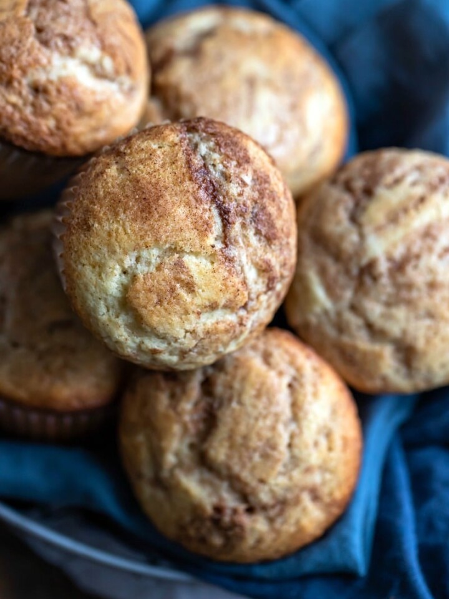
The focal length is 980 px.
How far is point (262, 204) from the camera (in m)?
0.277
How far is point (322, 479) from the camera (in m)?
0.323
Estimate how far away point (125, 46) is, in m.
0.322
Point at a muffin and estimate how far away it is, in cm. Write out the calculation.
Pixel: (176, 244)
Edges: (116, 352), (240, 131)
Size in the image = √((240 − 116)² + (352 − 131)²) = 253 px
Physical size ≈ 7.0 cm
Distance from the camera = focal length × physical size ÷ size in the image = 980 × 7.0 ÷ 253 = 27.1 cm
